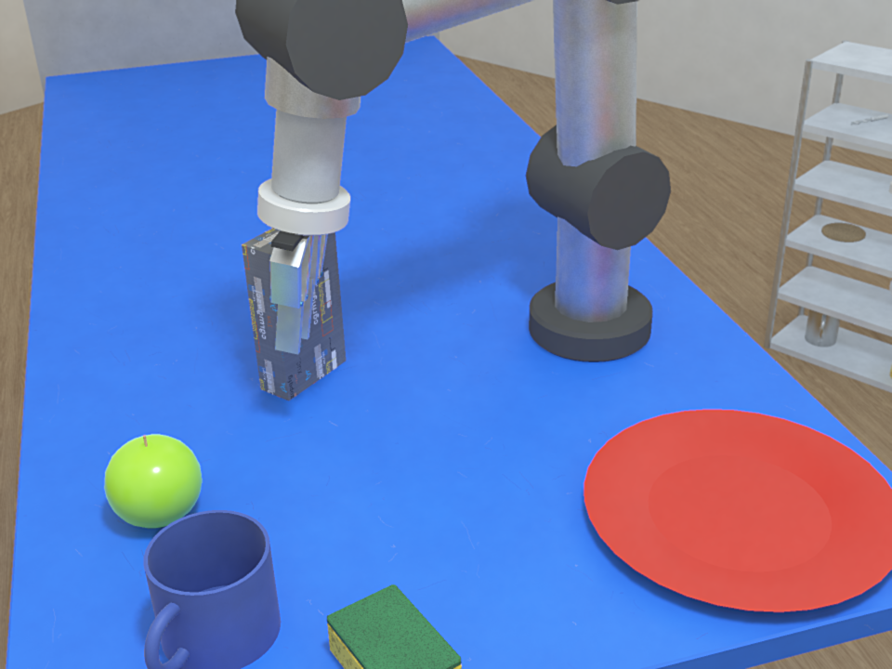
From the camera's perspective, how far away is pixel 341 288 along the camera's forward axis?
1.311 metres

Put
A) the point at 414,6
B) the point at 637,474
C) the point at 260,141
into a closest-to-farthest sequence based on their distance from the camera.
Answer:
the point at 414,6 < the point at 637,474 < the point at 260,141

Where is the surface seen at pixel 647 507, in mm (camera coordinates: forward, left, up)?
(946, -174, -150)

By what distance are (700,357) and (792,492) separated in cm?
23.4

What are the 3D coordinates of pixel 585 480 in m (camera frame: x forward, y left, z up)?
(0.960, -0.123, -0.129)

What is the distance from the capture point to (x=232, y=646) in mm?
794

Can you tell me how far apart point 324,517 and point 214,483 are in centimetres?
11.7

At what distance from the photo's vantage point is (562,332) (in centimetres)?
114.7

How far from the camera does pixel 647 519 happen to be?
93.0cm

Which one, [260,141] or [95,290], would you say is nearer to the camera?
[95,290]

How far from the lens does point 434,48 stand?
2153mm

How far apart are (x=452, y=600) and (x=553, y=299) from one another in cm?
43.7

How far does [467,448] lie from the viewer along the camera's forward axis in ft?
3.387

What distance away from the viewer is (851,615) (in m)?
0.839

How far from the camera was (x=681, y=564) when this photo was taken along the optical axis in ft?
2.876

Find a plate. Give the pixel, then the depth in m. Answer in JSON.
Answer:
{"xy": [742, 510], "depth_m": 0.940}

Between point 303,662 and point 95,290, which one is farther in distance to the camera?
point 95,290

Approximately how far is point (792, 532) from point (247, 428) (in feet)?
1.683
